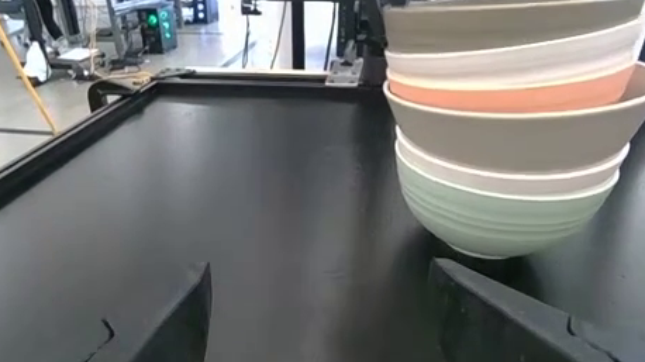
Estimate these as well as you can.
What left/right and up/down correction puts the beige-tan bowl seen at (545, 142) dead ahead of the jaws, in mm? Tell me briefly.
Roughly 133 mm right and 3 mm up.
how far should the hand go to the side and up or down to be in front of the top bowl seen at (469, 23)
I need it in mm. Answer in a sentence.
You'd go 90 mm right and 64 mm up.
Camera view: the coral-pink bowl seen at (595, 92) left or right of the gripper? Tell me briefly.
Right, I think.
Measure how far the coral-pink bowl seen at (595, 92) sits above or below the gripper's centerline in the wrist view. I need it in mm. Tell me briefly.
Just 30 mm up.
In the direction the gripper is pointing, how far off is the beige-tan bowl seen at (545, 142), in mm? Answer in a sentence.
The beige-tan bowl seen at (545, 142) is 146 mm ahead.
